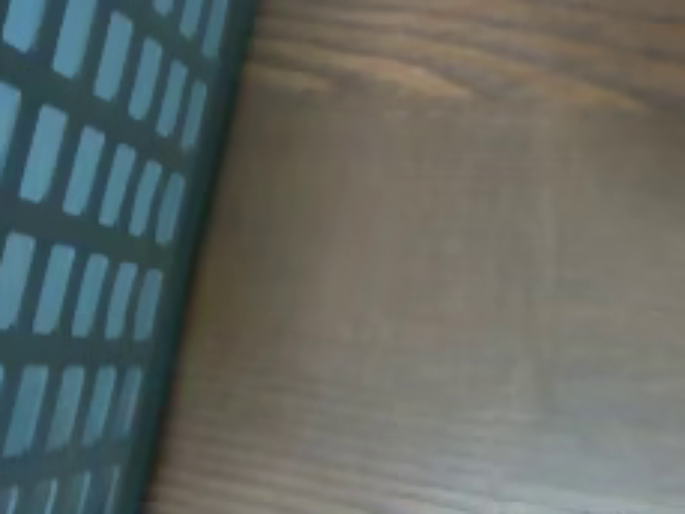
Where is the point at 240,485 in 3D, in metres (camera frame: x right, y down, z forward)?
(-0.039, 0.094, 0.420)

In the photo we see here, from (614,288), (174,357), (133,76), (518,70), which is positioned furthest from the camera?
(174,357)

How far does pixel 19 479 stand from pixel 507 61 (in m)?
0.237

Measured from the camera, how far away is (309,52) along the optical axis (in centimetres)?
43.8

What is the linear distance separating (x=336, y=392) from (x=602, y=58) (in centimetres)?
17.7

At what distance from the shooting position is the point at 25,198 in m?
0.294

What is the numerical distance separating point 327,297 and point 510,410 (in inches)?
3.55

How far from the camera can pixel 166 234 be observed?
391 millimetres

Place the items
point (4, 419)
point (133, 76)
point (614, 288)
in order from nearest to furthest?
point (4, 419)
point (133, 76)
point (614, 288)

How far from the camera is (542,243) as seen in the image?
0.393 meters

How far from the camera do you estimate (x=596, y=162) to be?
1.281 feet

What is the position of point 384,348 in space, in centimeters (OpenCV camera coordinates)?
(1.8, 3.8, 40.9)

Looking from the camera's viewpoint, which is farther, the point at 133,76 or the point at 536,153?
the point at 536,153

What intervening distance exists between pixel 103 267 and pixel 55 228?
3.6 centimetres

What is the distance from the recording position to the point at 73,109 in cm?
30.8

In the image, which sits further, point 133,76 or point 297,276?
point 297,276

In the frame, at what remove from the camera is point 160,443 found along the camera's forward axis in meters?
0.434

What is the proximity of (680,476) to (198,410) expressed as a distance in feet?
0.658

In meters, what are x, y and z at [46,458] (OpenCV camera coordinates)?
(-0.088, 0.063, 0.334)

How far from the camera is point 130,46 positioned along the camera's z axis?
1.093 feet

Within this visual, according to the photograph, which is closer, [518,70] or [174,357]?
[518,70]

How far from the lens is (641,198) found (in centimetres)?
38.2

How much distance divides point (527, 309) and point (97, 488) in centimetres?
17.1
